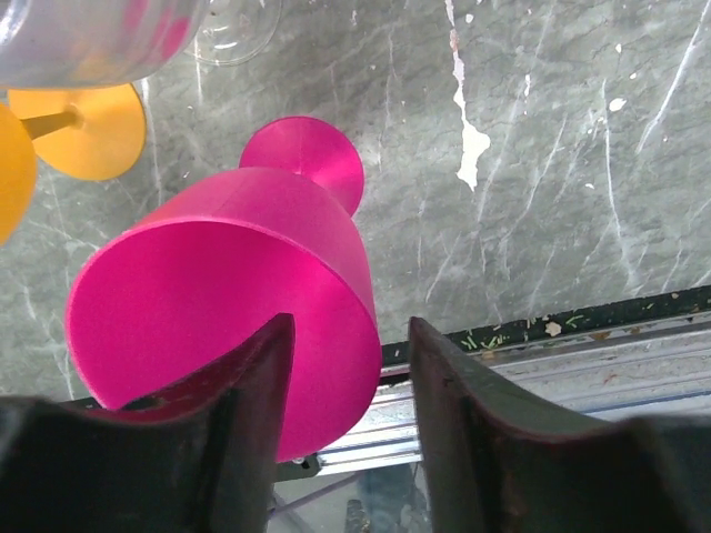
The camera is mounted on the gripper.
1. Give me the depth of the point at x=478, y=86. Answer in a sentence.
The camera sees the point at x=478, y=86 at a depth of 235 mm.
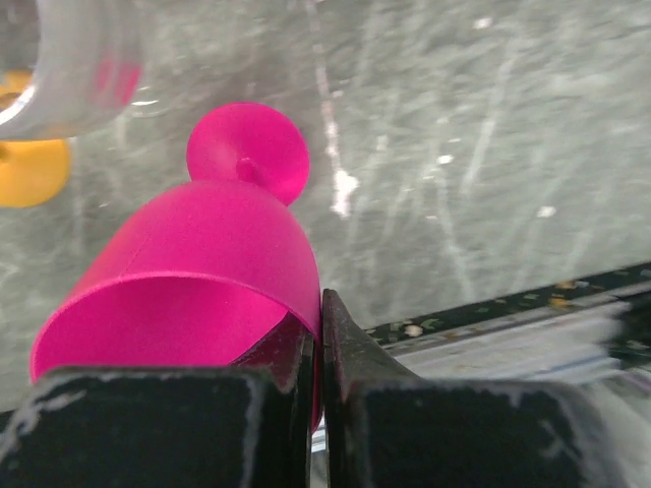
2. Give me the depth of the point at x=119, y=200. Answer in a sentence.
The camera sees the point at x=119, y=200 at a depth of 276 mm.
